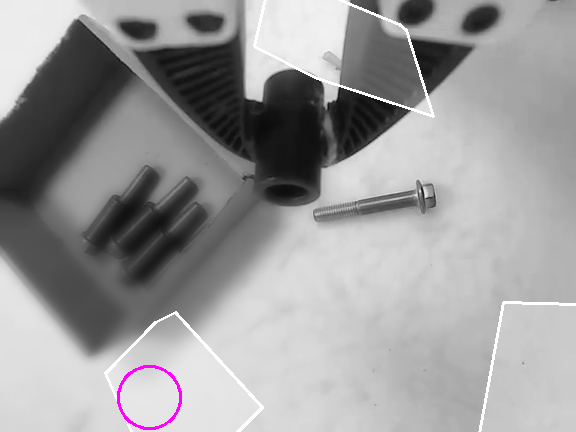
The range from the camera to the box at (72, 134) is 318 mm.
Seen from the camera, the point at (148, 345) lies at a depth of 298 mm.
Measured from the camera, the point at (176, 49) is 83 mm away.
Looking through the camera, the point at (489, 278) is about 242 mm away.
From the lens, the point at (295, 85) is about 124 mm away.
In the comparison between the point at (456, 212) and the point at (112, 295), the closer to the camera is the point at (456, 212).
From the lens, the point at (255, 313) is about 278 mm away.
